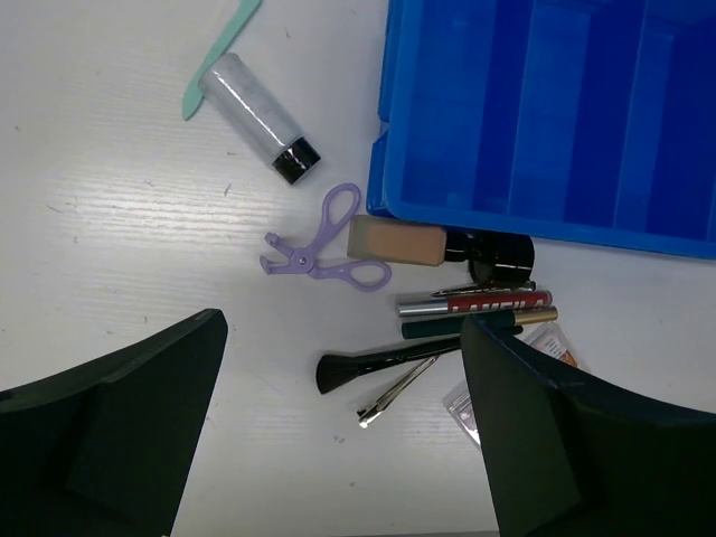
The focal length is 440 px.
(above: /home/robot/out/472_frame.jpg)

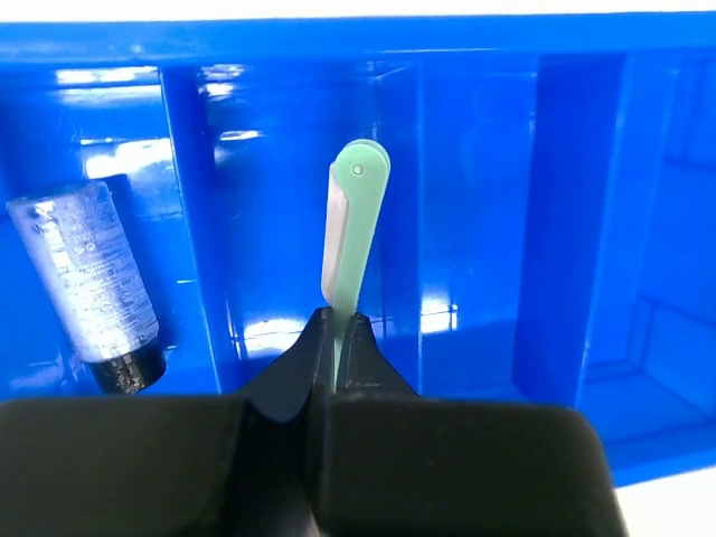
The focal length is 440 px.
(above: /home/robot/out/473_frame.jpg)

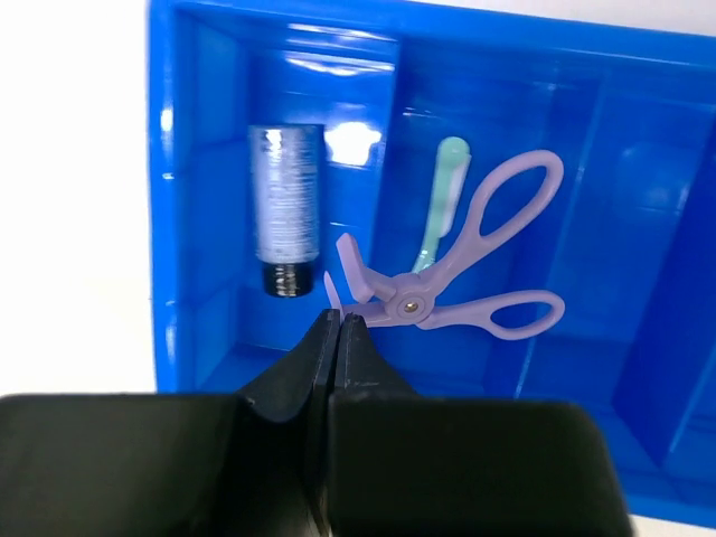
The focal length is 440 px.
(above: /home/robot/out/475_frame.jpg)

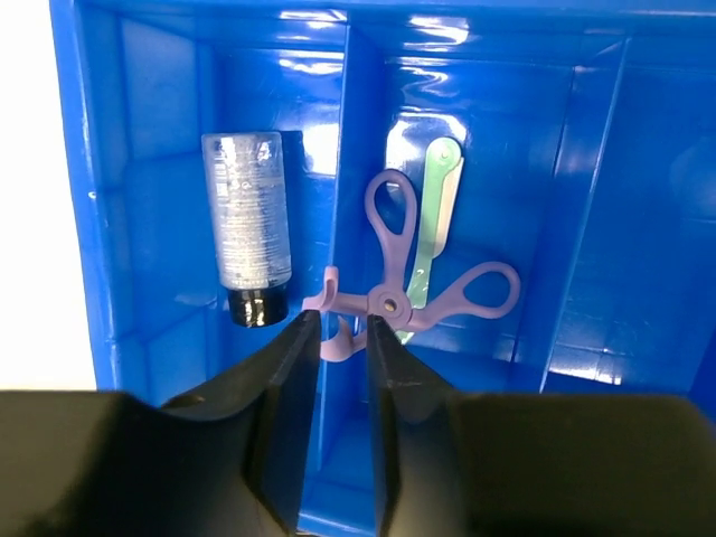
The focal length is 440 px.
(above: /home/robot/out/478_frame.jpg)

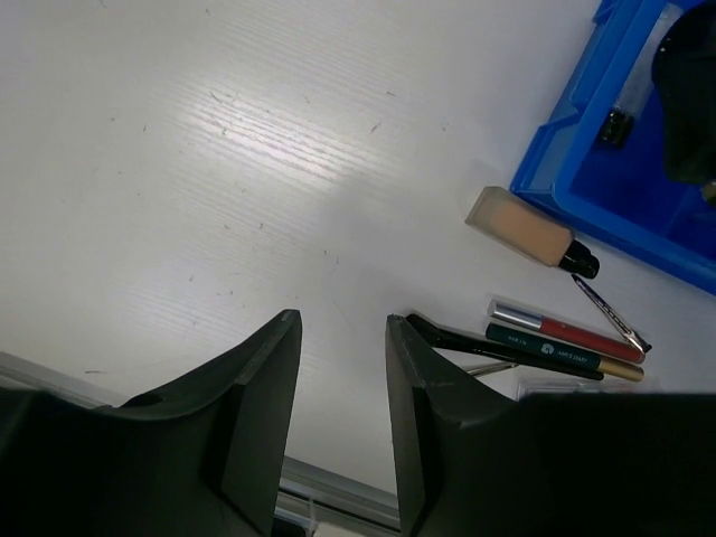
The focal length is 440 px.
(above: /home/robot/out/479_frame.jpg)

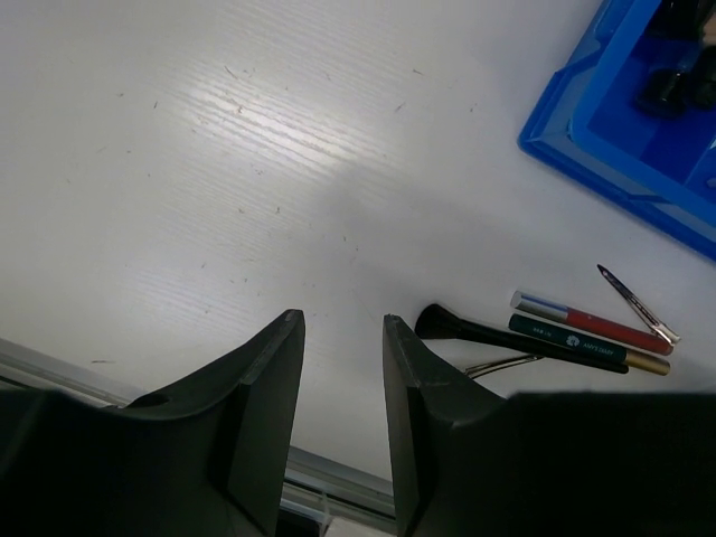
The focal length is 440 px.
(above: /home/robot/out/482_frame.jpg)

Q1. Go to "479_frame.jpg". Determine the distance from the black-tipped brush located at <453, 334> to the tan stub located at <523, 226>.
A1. 9.9 cm

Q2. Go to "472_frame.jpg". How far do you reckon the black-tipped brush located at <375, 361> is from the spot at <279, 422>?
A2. They're about 8.7 cm apart.

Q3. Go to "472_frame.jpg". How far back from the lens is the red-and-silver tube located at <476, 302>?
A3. Somewhere near 34.7 cm.

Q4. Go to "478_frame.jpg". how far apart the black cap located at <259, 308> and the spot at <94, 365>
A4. They're about 7.1 cm apart.

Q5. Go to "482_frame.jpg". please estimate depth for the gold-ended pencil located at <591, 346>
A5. It's 33.3 cm away.

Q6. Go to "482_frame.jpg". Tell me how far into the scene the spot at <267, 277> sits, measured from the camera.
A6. Roughly 32.5 cm.

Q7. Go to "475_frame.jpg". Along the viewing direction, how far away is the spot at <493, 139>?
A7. It's 23.5 cm away.

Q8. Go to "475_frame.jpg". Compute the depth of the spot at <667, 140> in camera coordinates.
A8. Maybe 22.8 cm.

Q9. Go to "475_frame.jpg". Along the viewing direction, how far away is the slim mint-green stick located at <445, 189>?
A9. Approximately 24.2 cm.

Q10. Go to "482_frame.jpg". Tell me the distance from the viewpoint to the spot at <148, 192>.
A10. Around 30.9 cm.

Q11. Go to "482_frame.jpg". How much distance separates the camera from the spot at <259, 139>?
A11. That's 30.4 cm.

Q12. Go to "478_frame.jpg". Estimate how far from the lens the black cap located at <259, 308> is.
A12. 21.0 cm, roughly.

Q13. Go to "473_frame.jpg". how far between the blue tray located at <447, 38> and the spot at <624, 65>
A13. I get 9.5 cm.

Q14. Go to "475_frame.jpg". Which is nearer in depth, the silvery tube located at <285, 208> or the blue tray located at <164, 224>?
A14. The blue tray.

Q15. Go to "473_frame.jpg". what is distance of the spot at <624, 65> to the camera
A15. It's roughly 17.0 cm from the lens.

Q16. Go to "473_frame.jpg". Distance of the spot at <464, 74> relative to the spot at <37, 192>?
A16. About 19.1 cm.

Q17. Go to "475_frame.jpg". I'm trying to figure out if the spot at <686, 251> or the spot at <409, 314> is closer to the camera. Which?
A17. The spot at <409, 314> is nearer.

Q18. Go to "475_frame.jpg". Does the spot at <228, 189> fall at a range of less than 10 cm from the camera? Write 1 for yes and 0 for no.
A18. 0

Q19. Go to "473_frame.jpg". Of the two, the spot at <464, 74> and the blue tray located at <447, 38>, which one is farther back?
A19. The spot at <464, 74>.

